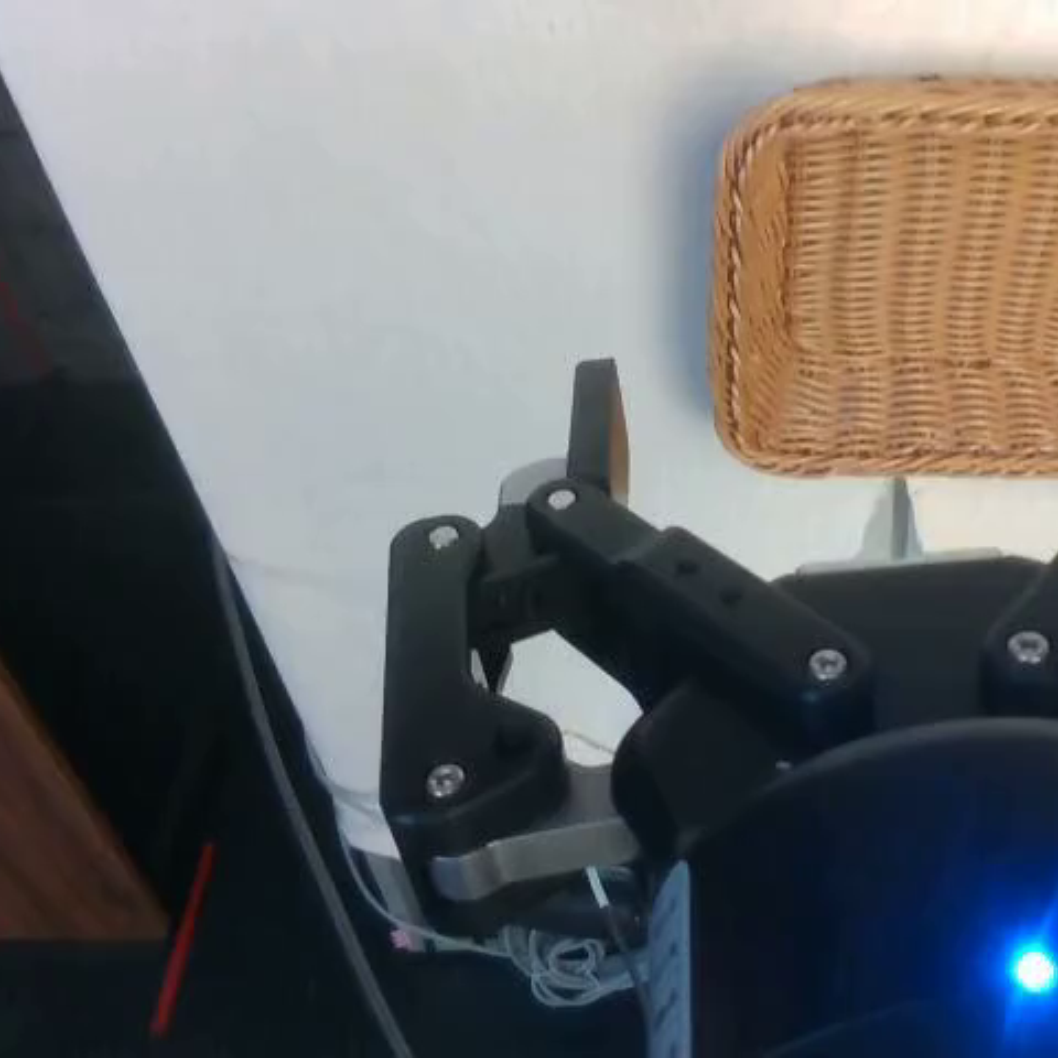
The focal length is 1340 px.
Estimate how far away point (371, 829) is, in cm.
96.2
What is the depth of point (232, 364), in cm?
66.8
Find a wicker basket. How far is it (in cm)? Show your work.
Position in the image: (931, 241)
Opposite edges: (1052, 82), (1052, 472)
Span in the image = 472 - 82 = 390 px
True span ≈ 17.9 cm
Distance = focal length * true span / span in the image = 1340 * 17.9 / 390 = 61.5 cm
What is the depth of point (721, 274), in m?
0.55
